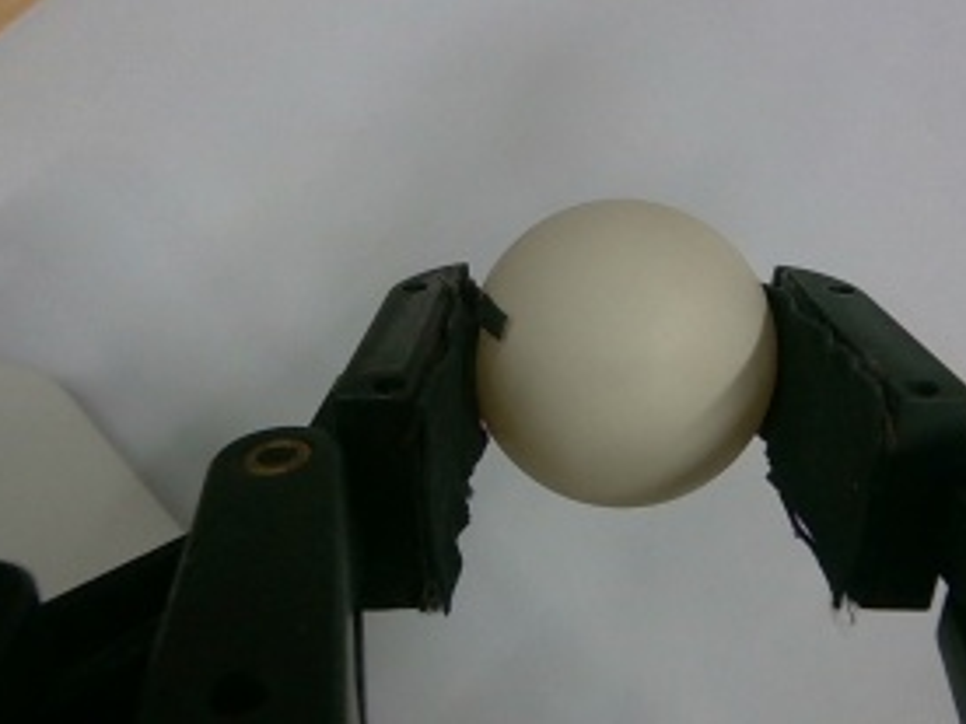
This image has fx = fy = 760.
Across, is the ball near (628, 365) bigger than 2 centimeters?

Yes

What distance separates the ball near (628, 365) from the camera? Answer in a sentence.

The camera is separated from the ball near (628, 365) by 9.1 centimeters.

